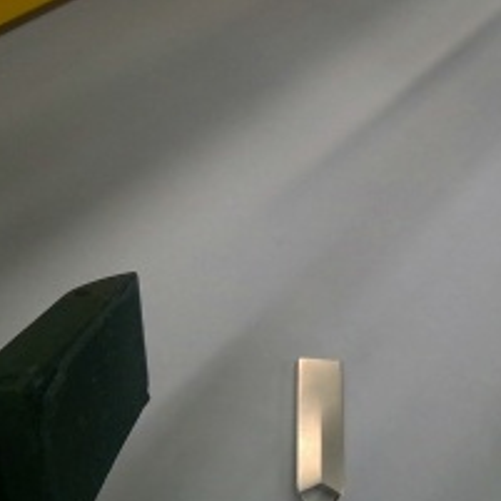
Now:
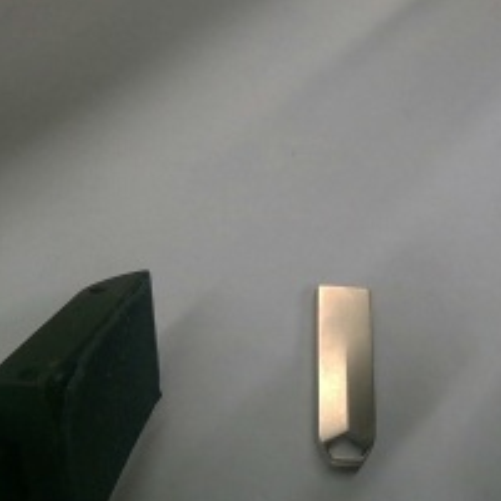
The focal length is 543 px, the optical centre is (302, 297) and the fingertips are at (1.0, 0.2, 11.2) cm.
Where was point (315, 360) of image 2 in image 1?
[294, 421]
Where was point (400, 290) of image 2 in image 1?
[368, 362]
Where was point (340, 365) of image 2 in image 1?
[315, 426]
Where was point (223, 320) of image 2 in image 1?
[213, 387]
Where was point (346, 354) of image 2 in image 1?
[321, 416]
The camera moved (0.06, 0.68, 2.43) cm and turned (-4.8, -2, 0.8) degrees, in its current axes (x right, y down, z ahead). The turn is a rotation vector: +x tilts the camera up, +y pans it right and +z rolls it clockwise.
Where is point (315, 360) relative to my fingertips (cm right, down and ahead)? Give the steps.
Same point in image 1: (294, 421)
Lens distortion: small
Corrected for the turn = (294, 421) rotated by (4.8, 2, -0.8) degrees = (314, 374)
Disparity in y = 374 - 360 = 14 px
Pixels from centre = 374 - 297 = 77 px
Depth = (focal length * move down - pixels from centre * move ahead) / disparity = (543 * 0.68 - 77 * 2.43) / 14 = (369.24 - 187.11) / 14 = 182.13 / 14 = 13.0 cm
Right of the camera = (x - centre x) * depth / focal length = (315 - 302) * 13.0 / 543 = 0.3 cm
Down from the camera = (y - centre y) * depth / focal length = (360 - 297) * 13.0 / 543 = 1.5 cm
From the fingertips = (right, down, depth) - fingertips = (0.3, 1.5, 13.0) - (1.0, 0.2, 11.2) = (-0.7, 1.3, 1.8) cm
If I closed now, would that point be between the fingertips? no
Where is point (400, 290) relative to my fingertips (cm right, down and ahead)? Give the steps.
Same point in image 1: (368, 362)
Lens distortion: small
Corrected for the turn = (368, 362) rotated by (4.8, 2, -0.8) degrees = (387, 315)
Disparity in y = 315 - 290 = 25 px
Pixels from centre = 315 - 297 = 18 px
Depth = (focal length * move down - pixels from centre * move ahead) / disparity = (543 * 0.68 - 18 * 2.43) / 25 = (369.24 - 43.74) / 25 = 325.5 / 25 = 13.0 cm
Right of the camera = (x - centre x) * depth / focal length = (400 - 302) * 13.0 / 543 = 2.3 cm
Down from the camera = (y - centre y) * depth / focal length = (290 - 297) * 13.0 / 543 = -0.2 cm
From the fingertips = (right, down, depth) - fingertips = (2.3, -0.2, 13.0) - (1.0, 0.2, 11.2) = (1.3, -0.4, 1.8) cm
If I closed now, would that point be between the fingertips? no
